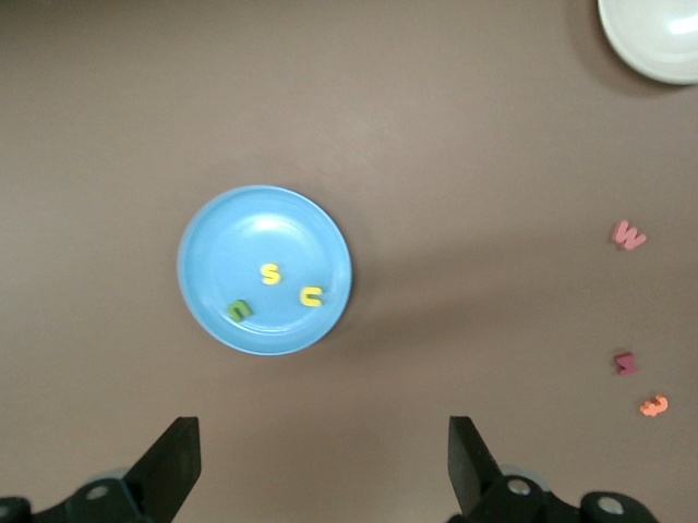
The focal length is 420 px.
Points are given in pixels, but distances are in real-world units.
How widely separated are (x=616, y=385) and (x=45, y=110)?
75.3cm

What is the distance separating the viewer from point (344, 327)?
513mm

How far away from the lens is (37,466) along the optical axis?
553 millimetres

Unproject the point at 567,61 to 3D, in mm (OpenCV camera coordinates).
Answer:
(236, -224, 459)

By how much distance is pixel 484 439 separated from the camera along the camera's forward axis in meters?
0.531

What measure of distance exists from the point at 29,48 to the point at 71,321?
0.318 meters

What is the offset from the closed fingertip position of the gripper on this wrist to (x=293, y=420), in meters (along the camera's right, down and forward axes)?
(-0.064, 0.132, 0.369)

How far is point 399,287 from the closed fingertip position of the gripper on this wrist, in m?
0.348

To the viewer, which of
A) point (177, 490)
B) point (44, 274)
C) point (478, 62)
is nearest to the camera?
point (177, 490)

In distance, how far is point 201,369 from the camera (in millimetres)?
527

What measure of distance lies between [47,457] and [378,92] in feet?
2.048

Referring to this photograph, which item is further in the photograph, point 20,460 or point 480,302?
point 20,460

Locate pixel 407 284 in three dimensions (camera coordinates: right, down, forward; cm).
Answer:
(6.5, 2.2, 50.3)

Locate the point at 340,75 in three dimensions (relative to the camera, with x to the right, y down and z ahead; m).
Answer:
(-0.013, -0.212, 0.467)

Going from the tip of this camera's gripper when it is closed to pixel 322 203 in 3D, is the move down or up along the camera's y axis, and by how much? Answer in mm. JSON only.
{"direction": "up", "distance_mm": 135}

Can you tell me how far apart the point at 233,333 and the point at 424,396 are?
24.5 cm

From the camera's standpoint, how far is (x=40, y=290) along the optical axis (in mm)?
515

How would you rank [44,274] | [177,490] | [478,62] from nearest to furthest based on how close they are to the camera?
1. [177,490]
2. [478,62]
3. [44,274]

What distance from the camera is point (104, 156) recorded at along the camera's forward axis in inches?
19.20

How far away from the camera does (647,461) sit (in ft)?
1.743

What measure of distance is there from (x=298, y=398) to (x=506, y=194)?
35.1cm

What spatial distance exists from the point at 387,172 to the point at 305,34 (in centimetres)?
17.5

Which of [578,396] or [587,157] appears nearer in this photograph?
[587,157]

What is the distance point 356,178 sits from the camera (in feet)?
1.591

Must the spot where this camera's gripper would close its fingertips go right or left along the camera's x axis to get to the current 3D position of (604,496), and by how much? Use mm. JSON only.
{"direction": "right", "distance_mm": 70}

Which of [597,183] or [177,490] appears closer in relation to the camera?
[177,490]

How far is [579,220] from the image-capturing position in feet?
1.595
